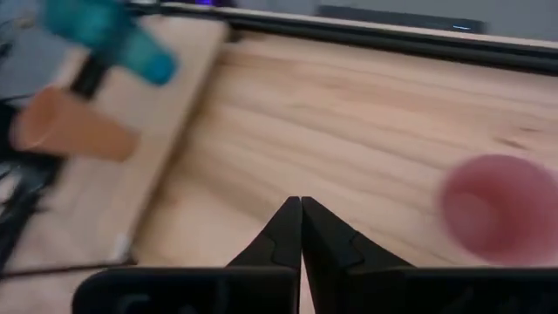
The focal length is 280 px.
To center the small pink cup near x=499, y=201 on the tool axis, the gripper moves 0.21 m to the right and 0.08 m down.
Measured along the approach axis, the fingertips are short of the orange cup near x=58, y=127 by 0.24 m.
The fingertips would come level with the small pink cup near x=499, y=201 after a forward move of 0.15 m.
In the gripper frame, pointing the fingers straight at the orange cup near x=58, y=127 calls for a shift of 0.28 m to the left and 0.03 m down.
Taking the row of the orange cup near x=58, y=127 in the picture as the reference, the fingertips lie below it.
